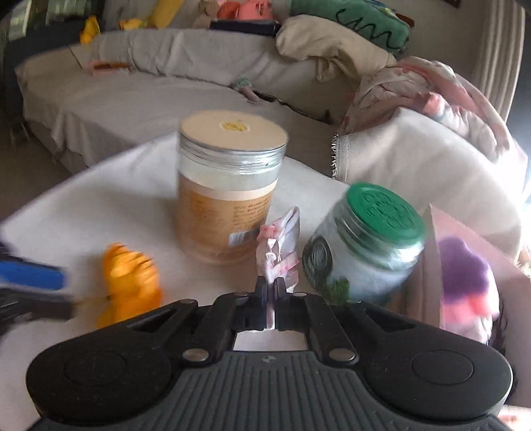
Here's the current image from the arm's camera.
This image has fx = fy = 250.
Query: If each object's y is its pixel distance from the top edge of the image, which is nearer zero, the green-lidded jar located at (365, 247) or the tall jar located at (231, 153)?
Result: the tall jar
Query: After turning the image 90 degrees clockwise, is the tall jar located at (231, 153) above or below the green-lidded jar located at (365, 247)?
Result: above
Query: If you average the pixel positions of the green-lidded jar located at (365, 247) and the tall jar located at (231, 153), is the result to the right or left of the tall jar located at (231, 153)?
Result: right
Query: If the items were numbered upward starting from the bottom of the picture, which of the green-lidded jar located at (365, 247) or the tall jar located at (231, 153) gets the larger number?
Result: the tall jar
